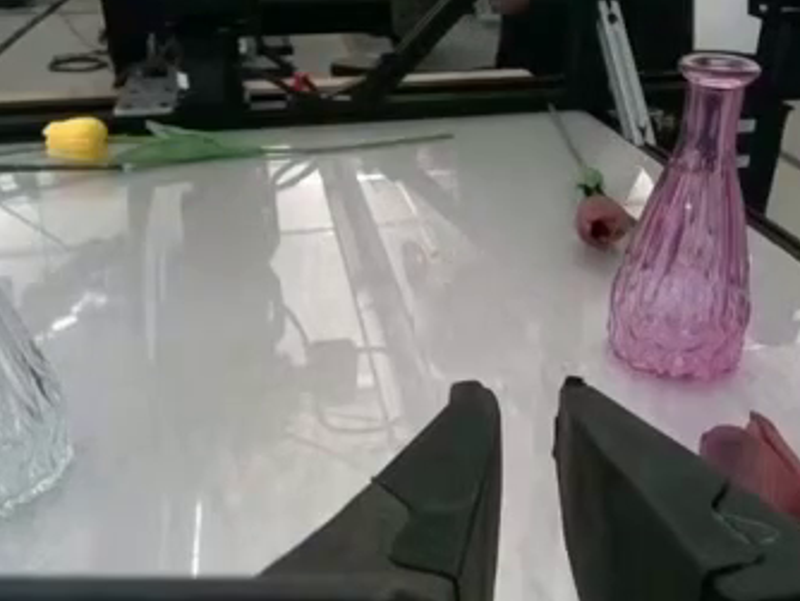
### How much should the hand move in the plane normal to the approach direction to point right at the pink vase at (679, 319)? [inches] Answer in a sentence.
To line the gripper up with the pink vase at (679, 319) in its own frame, it should move 3.7 in to the right and 3.4 in down.

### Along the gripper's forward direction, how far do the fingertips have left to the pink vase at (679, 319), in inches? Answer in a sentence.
Counting only the direction the gripper points, the pink vase at (679, 319) is ahead of the jaw tips by 9.6 in.

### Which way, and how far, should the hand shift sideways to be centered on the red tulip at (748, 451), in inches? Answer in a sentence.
Measured left/right from the fingertips, the red tulip at (748, 451) sits 3.7 in to the right.

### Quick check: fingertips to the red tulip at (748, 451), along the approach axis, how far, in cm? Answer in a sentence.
The fingertips would draw even with the red tulip at (748, 451) after a forward move of 14.7 cm.

